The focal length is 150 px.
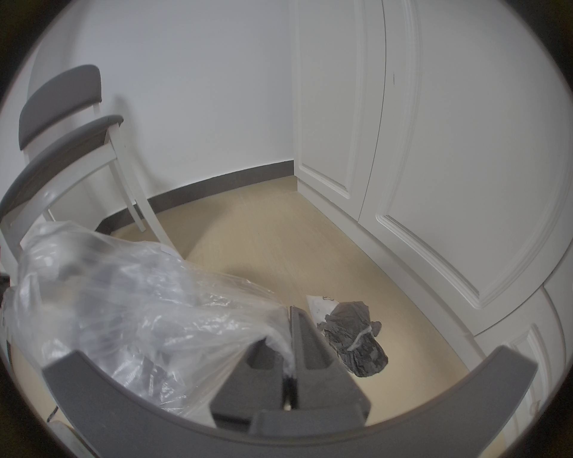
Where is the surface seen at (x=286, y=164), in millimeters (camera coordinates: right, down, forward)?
(-4, -374, 857)

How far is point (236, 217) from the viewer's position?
1.989ft

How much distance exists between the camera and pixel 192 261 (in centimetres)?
43.4

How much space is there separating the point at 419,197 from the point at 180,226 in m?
0.782

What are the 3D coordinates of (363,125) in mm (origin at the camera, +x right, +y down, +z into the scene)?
(172, -232, 285)

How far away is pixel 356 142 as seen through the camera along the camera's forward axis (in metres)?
0.322

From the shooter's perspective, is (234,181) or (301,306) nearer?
(301,306)

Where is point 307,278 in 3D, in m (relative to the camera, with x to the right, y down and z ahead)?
(0.054, 0.127, 0.386)

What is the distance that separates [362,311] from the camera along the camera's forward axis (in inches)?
6.24

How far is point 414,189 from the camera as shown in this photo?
0.234 metres

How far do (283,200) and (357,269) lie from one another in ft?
1.418

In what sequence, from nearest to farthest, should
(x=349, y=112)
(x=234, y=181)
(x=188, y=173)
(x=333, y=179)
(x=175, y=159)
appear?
(x=349, y=112) < (x=333, y=179) < (x=175, y=159) < (x=188, y=173) < (x=234, y=181)

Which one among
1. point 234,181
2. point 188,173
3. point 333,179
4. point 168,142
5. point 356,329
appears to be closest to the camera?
point 356,329

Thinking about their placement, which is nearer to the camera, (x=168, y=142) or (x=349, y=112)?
(x=349, y=112)

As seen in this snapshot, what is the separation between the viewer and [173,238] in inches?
20.48

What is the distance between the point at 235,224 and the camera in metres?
0.571

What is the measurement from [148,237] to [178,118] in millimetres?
535

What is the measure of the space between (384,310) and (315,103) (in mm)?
601

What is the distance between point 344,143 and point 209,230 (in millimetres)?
536

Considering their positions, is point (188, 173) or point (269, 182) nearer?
point (188, 173)

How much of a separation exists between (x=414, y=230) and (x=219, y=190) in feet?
2.730

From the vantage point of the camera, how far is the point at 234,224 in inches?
22.49

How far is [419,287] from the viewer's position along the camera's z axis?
0.273 m
